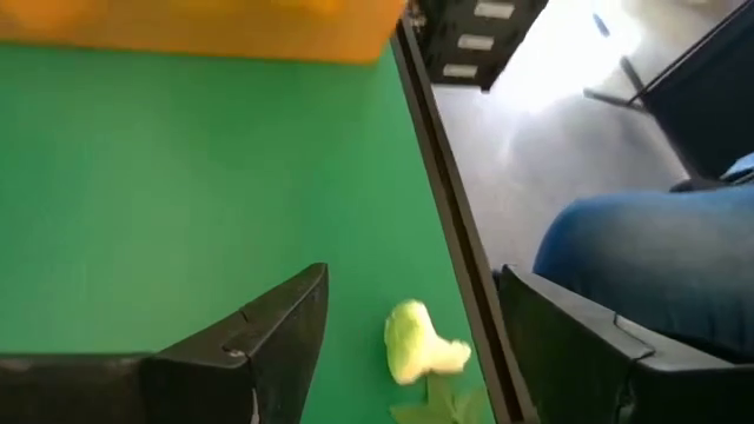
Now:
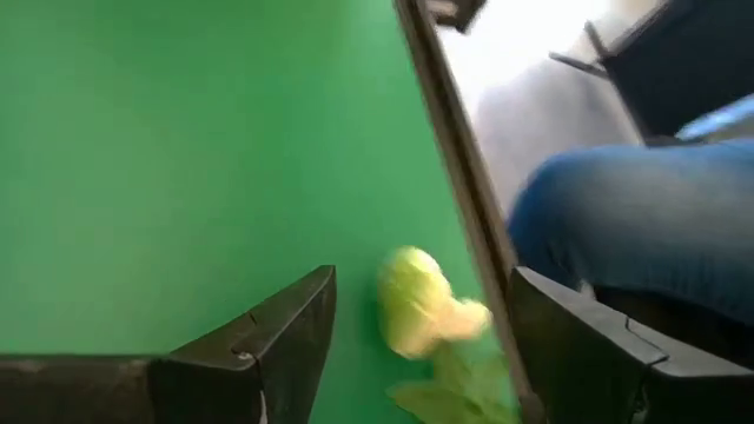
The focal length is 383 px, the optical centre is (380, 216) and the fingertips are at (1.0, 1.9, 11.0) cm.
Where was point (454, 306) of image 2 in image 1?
[443, 346]
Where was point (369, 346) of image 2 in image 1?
[377, 377]
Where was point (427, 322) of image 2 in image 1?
[419, 357]
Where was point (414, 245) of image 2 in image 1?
[414, 298]
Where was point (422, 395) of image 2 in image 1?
[417, 414]
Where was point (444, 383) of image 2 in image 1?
[436, 406]
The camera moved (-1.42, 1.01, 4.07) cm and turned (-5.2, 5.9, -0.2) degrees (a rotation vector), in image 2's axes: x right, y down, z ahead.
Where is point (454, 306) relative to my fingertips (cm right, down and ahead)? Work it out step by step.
In image 1: (443, 346)
Lens distortion: small
With the camera's turn undone = (443, 346) rotated by (5.2, -5.9, 0.2) degrees = (402, 307)
Disparity in x = 402 - 454 = -52 px
Pixels from centre = 402 - 380 = 22 px
Depth = (focal length * move right - pixels from centre * move ahead) / disparity = (383 * (-1.42) - 22 * 4.07) / (-52) = (-543.86 - 89.54) / (-52) = -633.4 / (-52) = 12.2 cm
Right of the camera = (x - centre x) * depth / focal length = (454 - 380) * 12.2 / 383 = 2.4 cm
Down from the camera = (y - centre y) * depth / focal length = (306 - 216) * 12.2 / 383 = 2.9 cm
From the fingertips = (right, down, depth) - fingertips = (2.4, 2.9, 12.2) - (1.0, 1.9, 11.0) = (1.4, 1.0, 1.2) cm
Is that point where the fingertips would close? maybe
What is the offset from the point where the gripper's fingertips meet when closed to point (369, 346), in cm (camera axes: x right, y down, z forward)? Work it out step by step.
In image 1: (377, 377)
Lens distortion: small
With the camera's turn undone = (377, 377) rotated by (5.2, -5.9, 0.2) degrees = (338, 338)
Disparity in x = 338 - 369 = -31 px
Pixels from centre = 338 - 380 = -42 px
Depth = (focal length * move right - pixels from centre * move ahead) / disparity = (383 * (-1.42) - (-42) * 4.07) / (-31) = (-543.86 - (-170.94)) / (-31) = -372.92 / (-31) = 12.0 cm
Right of the camera = (x - centre x) * depth / focal length = (369 - 380) * 12.0 / 383 = -0.3 cm
Down from the camera = (y - centre y) * depth / focal length = (346 - 216) * 12.0 / 383 = 4.1 cm
From the fingertips = (right, down, depth) - fingertips = (-0.3, 4.1, 12.0) - (1.0, 1.9, 11.0) = (-1.3, 2.2, 1.0) cm
Is that point where the fingertips would close? no
